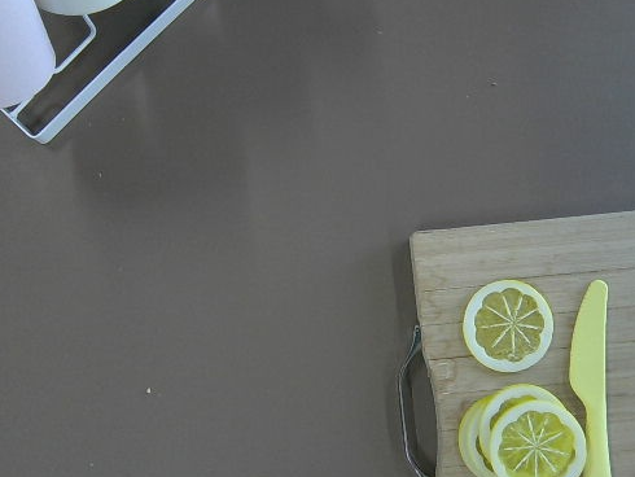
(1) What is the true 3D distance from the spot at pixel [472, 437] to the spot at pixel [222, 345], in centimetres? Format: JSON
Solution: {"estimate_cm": 17.2}
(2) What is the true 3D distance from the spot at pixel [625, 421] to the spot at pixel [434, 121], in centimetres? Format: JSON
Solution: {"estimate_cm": 23.5}
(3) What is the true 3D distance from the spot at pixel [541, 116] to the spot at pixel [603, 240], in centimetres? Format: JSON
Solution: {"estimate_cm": 9.9}
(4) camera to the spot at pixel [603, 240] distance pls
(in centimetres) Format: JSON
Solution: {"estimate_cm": 38.9}
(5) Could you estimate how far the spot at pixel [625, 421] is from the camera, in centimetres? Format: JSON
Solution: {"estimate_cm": 37.1}
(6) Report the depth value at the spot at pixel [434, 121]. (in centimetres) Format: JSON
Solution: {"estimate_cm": 42.4}
